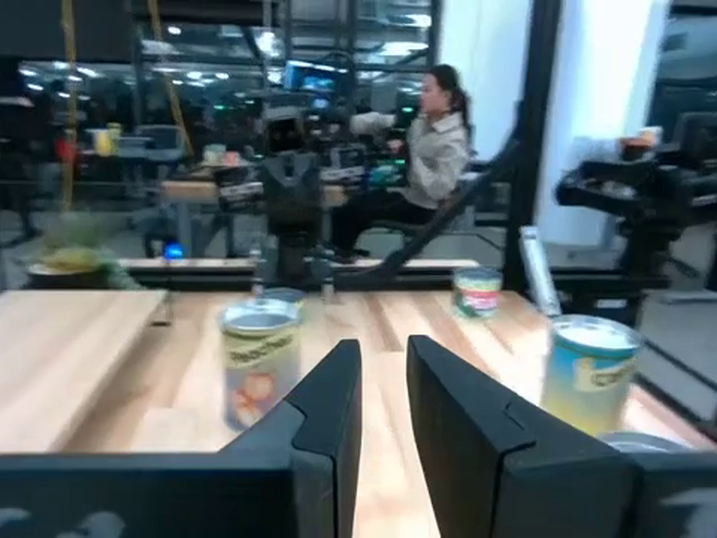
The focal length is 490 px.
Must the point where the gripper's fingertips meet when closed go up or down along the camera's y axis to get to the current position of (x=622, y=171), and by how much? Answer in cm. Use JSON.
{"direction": "up", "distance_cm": 19.1}

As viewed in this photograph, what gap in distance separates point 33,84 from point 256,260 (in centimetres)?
367.1

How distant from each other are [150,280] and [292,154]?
33.8 centimetres

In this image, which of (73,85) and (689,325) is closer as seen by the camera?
(689,325)

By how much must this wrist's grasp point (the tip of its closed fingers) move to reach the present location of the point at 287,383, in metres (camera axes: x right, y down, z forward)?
(-0.066, 0.077, 0.300)

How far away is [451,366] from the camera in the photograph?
8.8 centimetres

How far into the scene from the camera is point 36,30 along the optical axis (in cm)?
338.3

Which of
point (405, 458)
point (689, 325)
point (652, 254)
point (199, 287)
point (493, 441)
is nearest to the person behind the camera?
point (493, 441)

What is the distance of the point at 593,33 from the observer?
143.75 inches

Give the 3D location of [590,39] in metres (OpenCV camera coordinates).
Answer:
(1.722, -1.704, 3.660)

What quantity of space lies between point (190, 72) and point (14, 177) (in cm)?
147.3

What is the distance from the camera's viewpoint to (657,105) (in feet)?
13.80

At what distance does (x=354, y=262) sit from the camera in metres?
0.83

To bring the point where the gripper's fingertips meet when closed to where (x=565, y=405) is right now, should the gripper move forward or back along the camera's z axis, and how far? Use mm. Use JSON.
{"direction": "forward", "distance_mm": 289}

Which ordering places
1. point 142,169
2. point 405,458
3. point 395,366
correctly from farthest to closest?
point 142,169
point 395,366
point 405,458

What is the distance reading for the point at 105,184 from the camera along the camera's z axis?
3380mm

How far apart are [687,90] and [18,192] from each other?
535.1 cm

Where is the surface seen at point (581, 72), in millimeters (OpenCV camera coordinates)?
(1685, -1486, 3725)

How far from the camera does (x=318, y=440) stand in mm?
61

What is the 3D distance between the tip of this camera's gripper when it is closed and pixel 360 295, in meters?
0.65

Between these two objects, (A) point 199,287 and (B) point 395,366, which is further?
(A) point 199,287

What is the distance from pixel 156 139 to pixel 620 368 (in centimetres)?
358.5

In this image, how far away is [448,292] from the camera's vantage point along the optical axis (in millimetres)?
792

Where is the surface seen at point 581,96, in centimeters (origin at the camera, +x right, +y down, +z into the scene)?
(170.0, -131.6, 375.9)

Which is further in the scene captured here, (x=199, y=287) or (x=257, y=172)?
(x=199, y=287)

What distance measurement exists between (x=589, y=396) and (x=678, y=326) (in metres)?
2.82

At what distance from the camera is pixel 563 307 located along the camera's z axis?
0.83 meters
